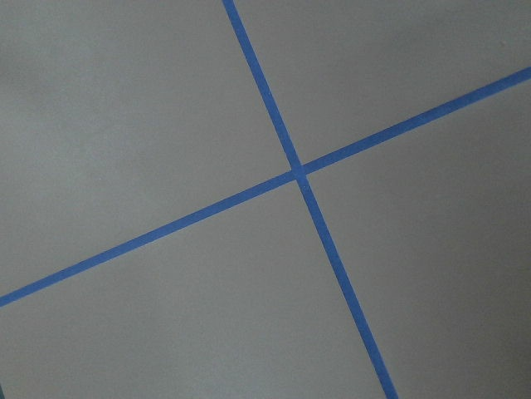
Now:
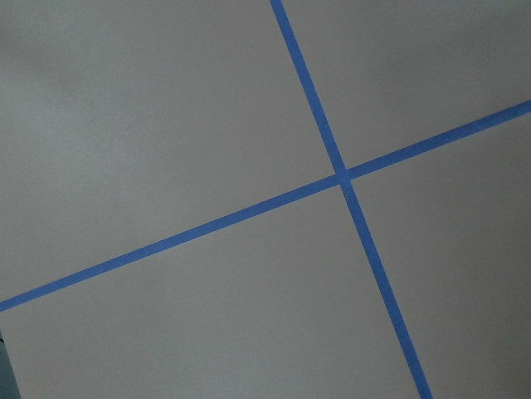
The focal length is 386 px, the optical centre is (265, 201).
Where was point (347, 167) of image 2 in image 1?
[302, 163]
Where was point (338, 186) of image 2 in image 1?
[295, 181]
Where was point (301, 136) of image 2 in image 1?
[259, 135]
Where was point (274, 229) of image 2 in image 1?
[237, 225]
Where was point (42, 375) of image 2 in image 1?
[26, 372]
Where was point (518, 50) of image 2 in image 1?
[458, 45]
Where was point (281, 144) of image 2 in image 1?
[240, 143]
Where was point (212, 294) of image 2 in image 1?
[182, 288]
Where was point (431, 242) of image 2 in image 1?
[382, 231]
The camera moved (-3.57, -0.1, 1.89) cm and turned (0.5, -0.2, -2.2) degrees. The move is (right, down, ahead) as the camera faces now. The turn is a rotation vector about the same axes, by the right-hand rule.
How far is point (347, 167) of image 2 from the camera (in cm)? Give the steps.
In image 1: (302, 163)
Lens distortion: small
Corrected for the turn = (302, 163) rotated by (-0.5, 0.2, 2.2) degrees = (305, 168)
Disparity in x = 305 - 347 = -42 px
Pixels from centre = 305 - 265 = 40 px
Depth = (focal length × move right - pixels from centre × move ahead) / disparity = (386 × (-3.57) - 40 × 1.89) / (-42) = (-1378.02 - 75.6) / (-42) = -1453.62 / (-42) = 34.6 cm
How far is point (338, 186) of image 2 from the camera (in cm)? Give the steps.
In image 1: (295, 181)
Lens distortion: small
Corrected for the turn = (295, 181) rotated by (-0.5, 0.2, 2.2) degrees = (297, 186)
Disparity in x = 297 - 338 = -41 px
Pixels from centre = 297 - 265 = 32 px
Depth = (focal length × move right - pixels from centre × move ahead) / disparity = (386 × (-3.57) - 32 × 1.89) / (-41) = (-1378.02 - 60.48) / (-41) = -1438.5 / (-41) = 35.1 cm
